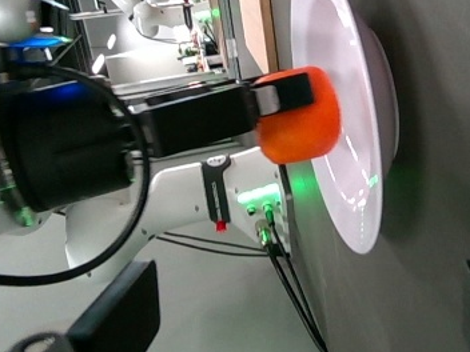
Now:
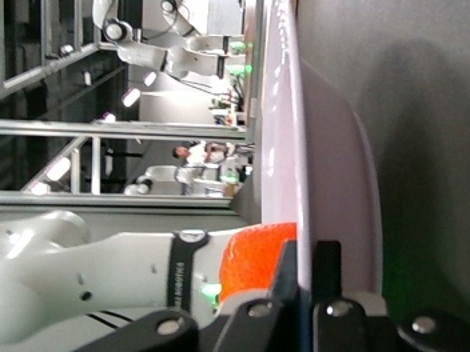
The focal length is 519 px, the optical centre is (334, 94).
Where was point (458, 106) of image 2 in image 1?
[390, 20]
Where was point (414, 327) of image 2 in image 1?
on the gripper
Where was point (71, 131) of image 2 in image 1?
hidden
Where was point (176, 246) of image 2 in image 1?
[206, 171]
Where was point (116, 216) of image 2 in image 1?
hidden
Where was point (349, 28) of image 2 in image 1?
out of view
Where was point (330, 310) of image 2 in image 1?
on the gripper
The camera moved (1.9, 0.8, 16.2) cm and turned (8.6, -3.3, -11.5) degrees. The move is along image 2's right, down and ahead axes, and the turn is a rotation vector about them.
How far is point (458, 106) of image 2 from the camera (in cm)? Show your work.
Match in image 1: (390, 20)
Lens distortion: small
Corrected for the turn = (390, 20) rotated by (-8.6, 3.3, 11.5) degrees = (426, 113)
Disparity in x = 426 - 458 = -32 px
Pixels from centre = 426 - 334 = 92 px
Depth = (focal length * move right - pixels from centre * move ahead) / disparity = (519 * 1.9 - 92 * 16.2) / (-32) = (986.1 - 1490.4) / (-32) = -504.3 / (-32) = 15.8 cm
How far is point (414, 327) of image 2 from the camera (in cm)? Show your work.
Match in image 1: it moves with the camera, so can't triangulate
Estimated depth ≈ 10.9 cm
